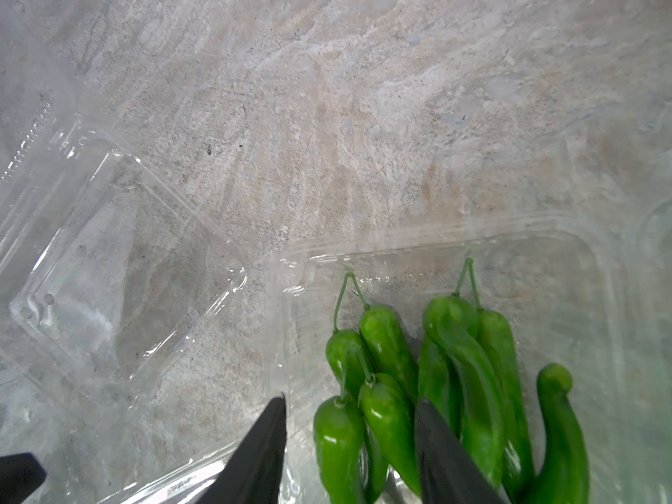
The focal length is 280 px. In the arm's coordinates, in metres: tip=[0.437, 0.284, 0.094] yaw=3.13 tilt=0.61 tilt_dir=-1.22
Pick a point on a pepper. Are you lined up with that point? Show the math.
Pepper: pixel (562, 481)
Spot straight below the gripper: (377, 381)
Error right in the picture ≈ 0.073 m
Error up in the picture ≈ -0.030 m
Picture right, in the arm's axes = (cos(yaw), sin(yaw)) = (cos(3.13), sin(3.13)) = (-1.000, 0.012)
Picture up, in the arm's axes = (-sin(yaw), cos(yaw)) = (-0.012, -1.000)
Move = error right * picture right + error up * picture up = 0.073 * (-1.000, 0.012) + (-0.030) * (-0.012, -1.000) = (-0.073, 0.031) m
Target = tip + move = (0.437, 0.284) + (-0.073, 0.031) = (0.364, 0.315) m
Length of the move = sqrt((-0.073)^2 + 0.031^2) = 0.079 m
Lined up (within 0.02 m)? 0.079 >= 0.02, so no
